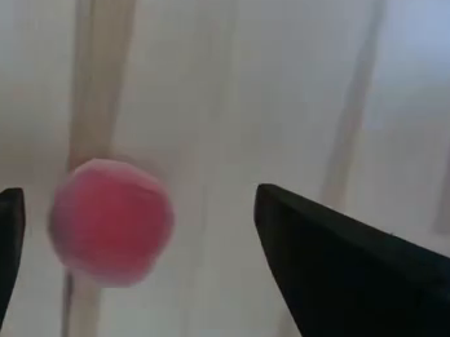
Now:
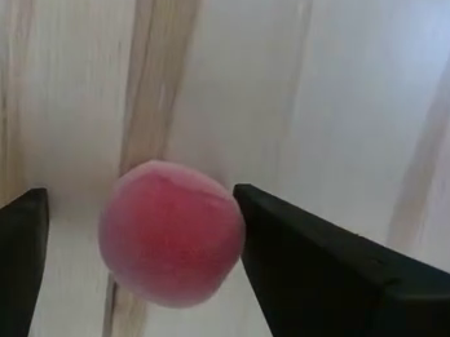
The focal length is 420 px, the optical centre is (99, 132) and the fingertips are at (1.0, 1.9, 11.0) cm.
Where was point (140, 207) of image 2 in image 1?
[85, 201]
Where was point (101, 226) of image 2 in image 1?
[51, 218]
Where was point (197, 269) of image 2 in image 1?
[134, 252]
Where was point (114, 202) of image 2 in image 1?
[63, 196]
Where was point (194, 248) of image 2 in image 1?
[131, 235]
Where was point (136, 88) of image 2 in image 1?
[80, 92]
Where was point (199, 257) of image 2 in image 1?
[136, 242]
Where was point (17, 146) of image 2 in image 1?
out of view
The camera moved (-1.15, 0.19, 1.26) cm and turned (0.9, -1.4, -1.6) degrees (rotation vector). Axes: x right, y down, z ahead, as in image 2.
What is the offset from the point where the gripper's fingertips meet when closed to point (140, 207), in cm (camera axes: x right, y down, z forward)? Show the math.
Match in image 1: (85, 201)
Lens distortion: small
Corrected for the turn = (85, 201) rotated by (-0.9, 1.4, 1.6) degrees = (93, 207)
Shift in x = 93 - 140 = -47 px
Pixels from centre = 93 - 99 = -6 px
Depth = (focal length * move right - pixels from centre * move ahead) / shift = (420 * (-1.15) - (-6) * 1.26) / (-47) = (-483 - (-7.56)) / (-47) = -475.44 / (-47) = 10.1 cm
Right of the camera = (x - centre x) * depth / focal length = (140 - 99) * 10.1 / 420 = 1.0 cm
Down from the camera = (y - centre y) * depth / focal length = (207 - 132) * 10.1 / 420 = 1.8 cm
Offset = (right, down, depth) - fingertips = (1.0, 1.8, 10.1) - (1.0, 1.9, 11.0) = (0.0, -0.1, -0.9) cm
Between the fingers? yes
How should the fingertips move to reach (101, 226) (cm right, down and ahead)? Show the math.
Match in image 1: (51, 218)
Lens distortion: small
Corrected for the turn = (51, 218) rotated by (-0.9, 1.4, 1.6) degrees = (59, 223)
Shift in x = 59 - 101 = -42 px
Pixels from centre = 59 - 99 = -40 px
Depth = (focal length * move right - pixels from centre * move ahead) / shift = (420 * (-1.15) - (-40) * 1.26) / (-42) = (-483 - (-50.4)) / (-42) = -432.6 / (-42) = 10.3 cm
Right of the camera = (x - centre x) * depth / focal length = (101 - 99) * 10.3 / 420 = 0.0 cm
Down from the camera = (y - centre y) * depth / focal length = (226 - 132) * 10.3 / 420 = 2.3 cm
Offset = (right, down, depth) - fingertips = (0.0, 2.3, 10.3) - (1.0, 1.9, 11.0) = (-1.0, 0.4, -0.7) cm
Between the fingers? yes
